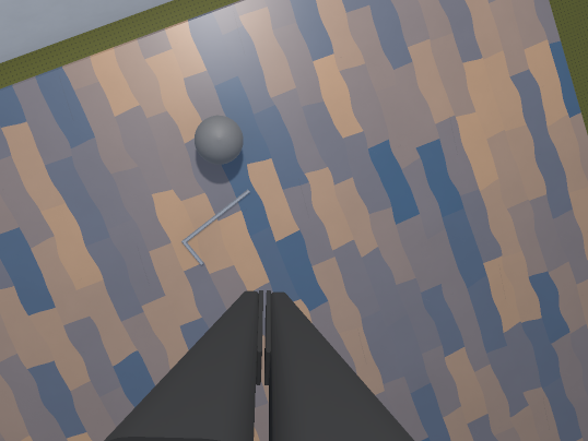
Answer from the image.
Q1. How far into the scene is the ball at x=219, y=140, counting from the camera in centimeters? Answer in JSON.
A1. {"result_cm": 30.8}

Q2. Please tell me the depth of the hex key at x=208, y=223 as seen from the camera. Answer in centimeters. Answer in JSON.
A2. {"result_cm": 35.1}

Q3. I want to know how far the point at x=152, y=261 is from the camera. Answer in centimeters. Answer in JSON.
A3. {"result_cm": 35.0}

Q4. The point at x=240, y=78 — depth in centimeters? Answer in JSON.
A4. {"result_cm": 34.3}

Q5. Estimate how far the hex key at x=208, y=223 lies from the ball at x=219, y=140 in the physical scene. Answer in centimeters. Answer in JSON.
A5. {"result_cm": 7.9}

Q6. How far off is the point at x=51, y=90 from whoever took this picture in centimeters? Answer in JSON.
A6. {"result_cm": 31.5}

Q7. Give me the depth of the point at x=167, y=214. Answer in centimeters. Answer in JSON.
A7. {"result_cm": 34.7}

